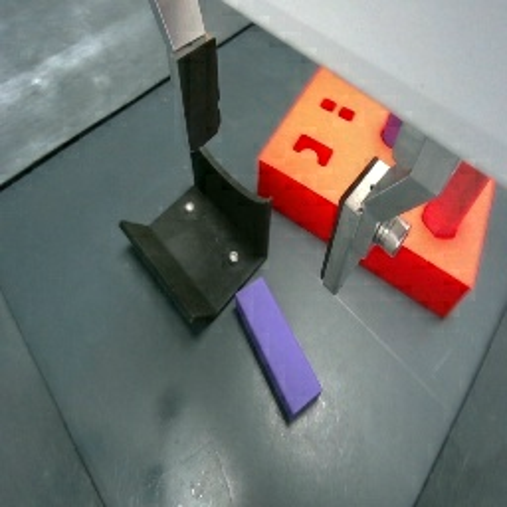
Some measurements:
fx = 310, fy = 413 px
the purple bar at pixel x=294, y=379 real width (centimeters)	3.7
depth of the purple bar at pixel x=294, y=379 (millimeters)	270
